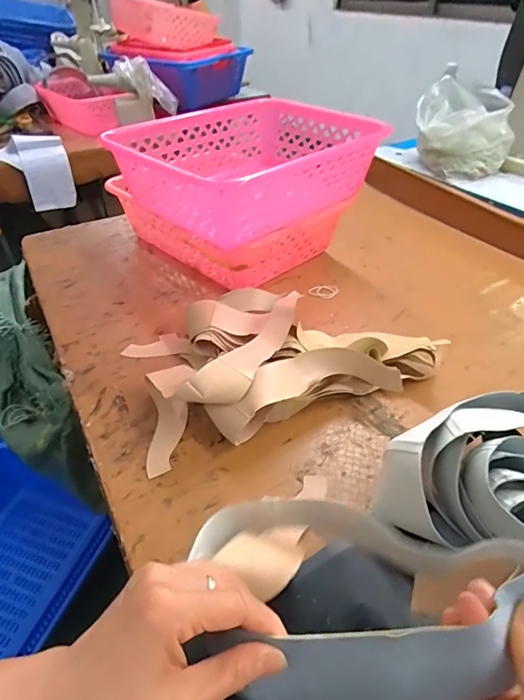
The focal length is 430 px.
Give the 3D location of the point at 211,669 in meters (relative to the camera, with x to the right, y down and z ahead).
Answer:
(-0.027, 0.170, 0.229)

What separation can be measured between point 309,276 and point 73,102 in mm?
1170

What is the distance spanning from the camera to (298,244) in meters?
0.773

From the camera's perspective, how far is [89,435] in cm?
53.8

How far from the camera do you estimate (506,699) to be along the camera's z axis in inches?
9.26

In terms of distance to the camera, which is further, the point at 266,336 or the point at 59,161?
the point at 59,161

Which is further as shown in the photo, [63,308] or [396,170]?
[396,170]

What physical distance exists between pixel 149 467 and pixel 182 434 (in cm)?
5.5

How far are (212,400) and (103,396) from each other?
0.185m

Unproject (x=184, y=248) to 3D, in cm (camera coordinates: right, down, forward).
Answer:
(-15.1, -19.6, 83.2)

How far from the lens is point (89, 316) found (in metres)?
0.709

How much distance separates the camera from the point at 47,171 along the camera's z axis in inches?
50.52

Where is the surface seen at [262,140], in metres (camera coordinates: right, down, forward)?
(0.002, -0.438, 0.900)

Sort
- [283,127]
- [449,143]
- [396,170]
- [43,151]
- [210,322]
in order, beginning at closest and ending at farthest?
[210,322] < [283,127] < [449,143] < [396,170] < [43,151]

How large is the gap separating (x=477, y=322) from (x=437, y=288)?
105mm

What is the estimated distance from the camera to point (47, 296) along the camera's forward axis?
0.762 metres

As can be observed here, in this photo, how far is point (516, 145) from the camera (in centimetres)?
104.8

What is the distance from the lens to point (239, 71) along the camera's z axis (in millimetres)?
1579

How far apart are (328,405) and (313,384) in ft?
0.155

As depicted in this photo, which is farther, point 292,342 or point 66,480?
point 66,480

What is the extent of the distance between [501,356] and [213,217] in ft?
1.551

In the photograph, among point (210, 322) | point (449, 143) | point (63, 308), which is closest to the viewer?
point (210, 322)

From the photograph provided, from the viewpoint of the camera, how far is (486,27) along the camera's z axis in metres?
2.204
